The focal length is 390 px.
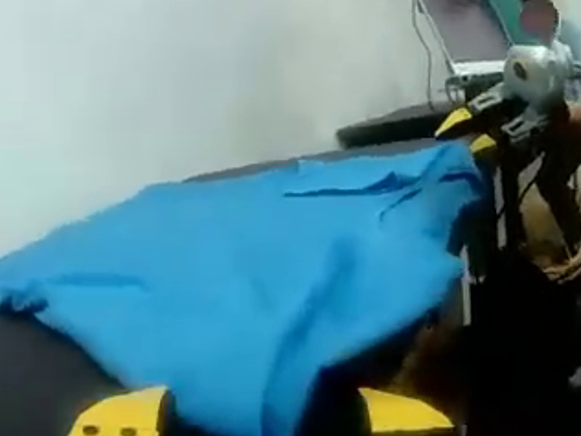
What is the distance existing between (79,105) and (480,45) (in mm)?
847

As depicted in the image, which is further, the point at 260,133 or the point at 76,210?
the point at 260,133

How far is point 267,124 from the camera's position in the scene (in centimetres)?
118.0

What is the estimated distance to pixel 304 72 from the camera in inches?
52.99

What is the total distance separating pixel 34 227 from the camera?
632 mm

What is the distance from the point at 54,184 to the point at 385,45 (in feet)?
6.080

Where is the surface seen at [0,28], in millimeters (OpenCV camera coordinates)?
(-570, -382, 546)

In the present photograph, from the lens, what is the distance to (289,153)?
4.157 ft

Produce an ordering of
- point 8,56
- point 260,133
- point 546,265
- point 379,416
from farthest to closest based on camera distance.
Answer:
point 546,265, point 260,133, point 8,56, point 379,416

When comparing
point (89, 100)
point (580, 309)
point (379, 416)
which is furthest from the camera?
point (89, 100)

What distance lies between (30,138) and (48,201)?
13.1 centimetres

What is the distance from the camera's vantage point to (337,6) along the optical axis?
1562mm

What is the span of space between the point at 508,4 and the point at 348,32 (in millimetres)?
953

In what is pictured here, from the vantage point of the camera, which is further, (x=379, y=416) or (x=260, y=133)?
(x=260, y=133)

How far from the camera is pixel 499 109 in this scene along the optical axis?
424mm

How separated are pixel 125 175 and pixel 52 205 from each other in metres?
0.186

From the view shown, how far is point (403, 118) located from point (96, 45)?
108.9 centimetres

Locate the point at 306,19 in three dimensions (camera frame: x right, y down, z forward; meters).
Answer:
(0.069, -0.767, 1.367)

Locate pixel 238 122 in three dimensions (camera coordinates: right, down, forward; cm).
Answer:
(-14.8, -27.3, 108.1)

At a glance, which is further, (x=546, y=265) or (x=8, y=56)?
(x=546, y=265)

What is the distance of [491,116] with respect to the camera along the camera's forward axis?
1.407 feet

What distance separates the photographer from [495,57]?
2.293 ft

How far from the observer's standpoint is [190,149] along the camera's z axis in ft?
3.112
